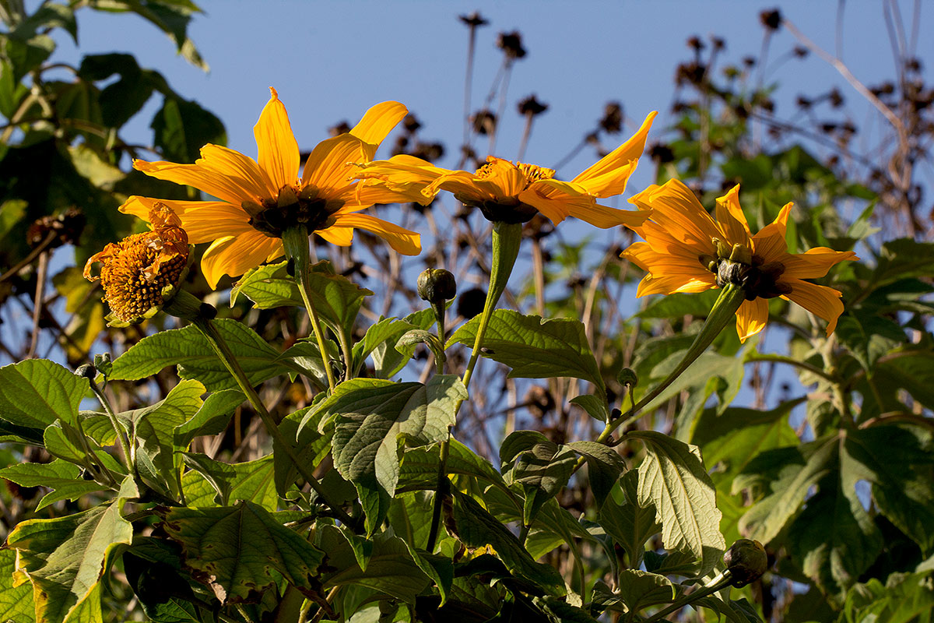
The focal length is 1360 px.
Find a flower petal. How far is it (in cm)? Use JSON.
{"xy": [196, 216], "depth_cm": 47.6}
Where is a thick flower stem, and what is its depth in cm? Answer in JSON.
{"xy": [493, 294], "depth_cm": 46.6}
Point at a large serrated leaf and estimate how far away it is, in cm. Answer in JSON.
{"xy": [200, 357], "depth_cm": 49.3}
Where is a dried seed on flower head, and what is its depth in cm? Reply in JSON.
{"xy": [143, 268], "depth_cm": 44.9}
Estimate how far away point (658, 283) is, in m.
0.52
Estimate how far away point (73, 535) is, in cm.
42.1
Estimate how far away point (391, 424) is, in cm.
41.8
